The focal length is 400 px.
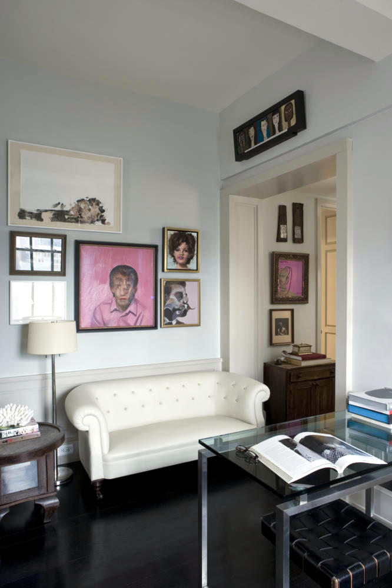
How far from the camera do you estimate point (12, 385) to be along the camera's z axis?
3.51 meters

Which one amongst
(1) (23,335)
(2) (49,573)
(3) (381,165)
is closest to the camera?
(2) (49,573)

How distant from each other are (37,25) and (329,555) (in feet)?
13.0

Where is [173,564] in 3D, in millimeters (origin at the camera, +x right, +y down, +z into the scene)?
(-137, 1633, 2383)

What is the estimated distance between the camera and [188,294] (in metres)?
4.39

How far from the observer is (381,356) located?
9.16 feet

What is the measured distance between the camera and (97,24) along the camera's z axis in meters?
3.04

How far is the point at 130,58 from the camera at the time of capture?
3486mm

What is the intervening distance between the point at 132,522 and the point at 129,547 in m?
0.28

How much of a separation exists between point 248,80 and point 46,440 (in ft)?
12.2

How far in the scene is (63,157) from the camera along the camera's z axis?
3748mm

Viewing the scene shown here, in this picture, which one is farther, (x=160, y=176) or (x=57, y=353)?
(x=160, y=176)

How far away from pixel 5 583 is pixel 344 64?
4.14m

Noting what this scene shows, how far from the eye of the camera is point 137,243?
4.12 metres

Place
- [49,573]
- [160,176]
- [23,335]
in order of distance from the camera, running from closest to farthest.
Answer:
[49,573]
[23,335]
[160,176]

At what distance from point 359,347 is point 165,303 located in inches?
80.4

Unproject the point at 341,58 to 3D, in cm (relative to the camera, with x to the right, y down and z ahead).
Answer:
(112, -182, 305)

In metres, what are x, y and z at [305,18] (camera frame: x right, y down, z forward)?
(0.66, -1.66, 2.38)

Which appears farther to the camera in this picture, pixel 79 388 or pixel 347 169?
pixel 79 388

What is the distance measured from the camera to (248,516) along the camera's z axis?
2.90 m

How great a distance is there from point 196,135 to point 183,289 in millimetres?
1759

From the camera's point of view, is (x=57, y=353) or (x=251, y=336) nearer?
(x=57, y=353)

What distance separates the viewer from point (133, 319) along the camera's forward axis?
4.07 m
